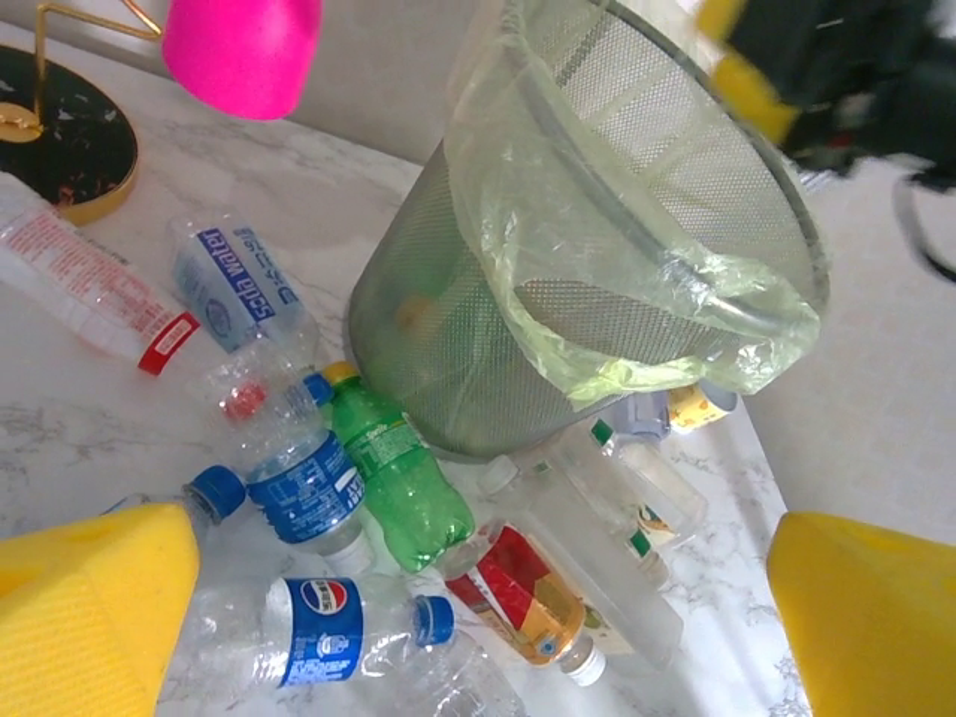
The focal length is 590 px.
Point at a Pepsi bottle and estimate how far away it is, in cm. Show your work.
Position in the image: (336, 629)
Edges: (295, 578), (313, 683)
Apparent span = √((313 − 295)² + (683 − 578)²) = 107 px
True span ≈ 5.6 cm
Depth = focal length × true span / apparent span = 590 × 5.6 / 107 = 30.9 cm
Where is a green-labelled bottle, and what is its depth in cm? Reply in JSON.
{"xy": [396, 478], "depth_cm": 39.7}
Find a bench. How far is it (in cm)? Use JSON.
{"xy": [136, 420], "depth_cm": 37.2}
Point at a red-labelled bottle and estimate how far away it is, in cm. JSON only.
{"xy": [523, 599], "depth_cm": 40.3}
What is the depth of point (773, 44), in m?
0.25
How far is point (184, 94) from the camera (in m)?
0.52
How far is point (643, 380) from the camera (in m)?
0.33
